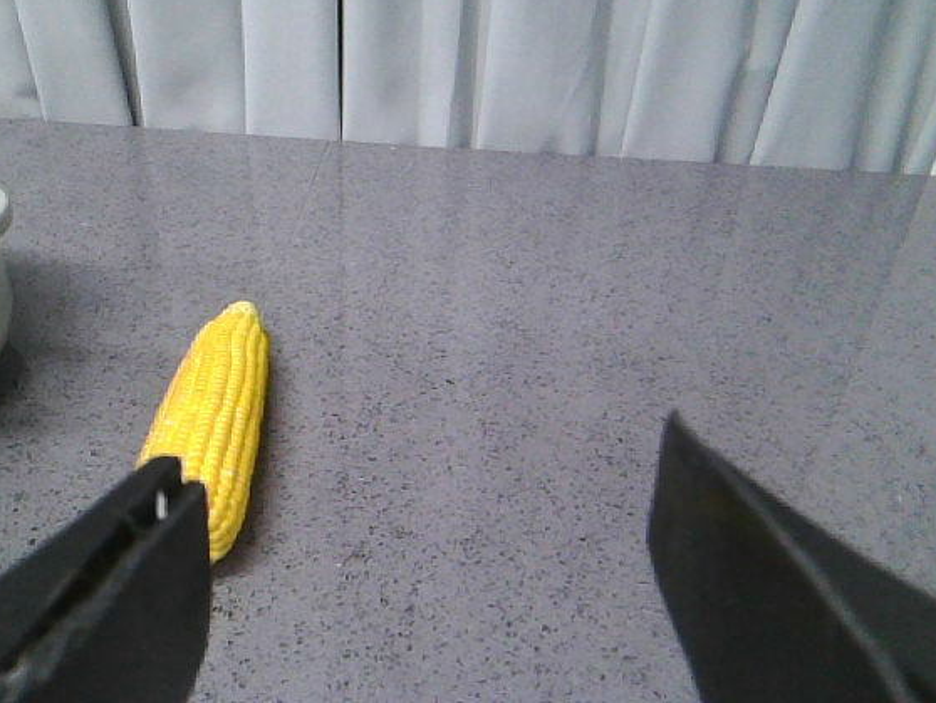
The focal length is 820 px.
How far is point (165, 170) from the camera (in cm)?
71.4
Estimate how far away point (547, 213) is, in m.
0.677
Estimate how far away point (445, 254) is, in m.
0.611
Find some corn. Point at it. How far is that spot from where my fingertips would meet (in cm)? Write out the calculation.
Where the fingertips would meet: pixel (430, 507), depth ≈ 11.7 cm
Corn: pixel (207, 421), depth ≈ 37.4 cm
Ahead = object depth − fingertip depth = 37.4 − 11.7 = 25.7 cm
Right of the fingertips ≈ -9.4 cm
Down from the fingertips ≈ 3.2 cm
Distance = √(ahead² + right² + down²) = √(25.7² + (-9.4)² + 3.2²) = 27.6 cm
